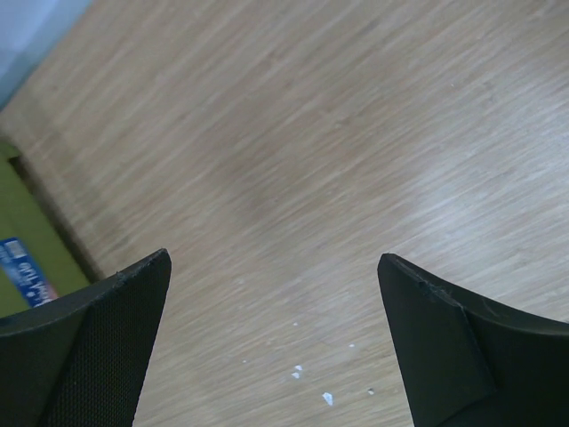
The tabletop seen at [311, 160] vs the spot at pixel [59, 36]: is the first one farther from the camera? No.
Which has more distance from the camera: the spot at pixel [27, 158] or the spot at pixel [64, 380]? The spot at pixel [27, 158].
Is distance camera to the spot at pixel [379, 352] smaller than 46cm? Yes.
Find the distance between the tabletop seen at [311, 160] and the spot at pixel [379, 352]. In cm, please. 19.8cm.
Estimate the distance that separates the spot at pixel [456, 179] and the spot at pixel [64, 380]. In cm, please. 29.2cm.
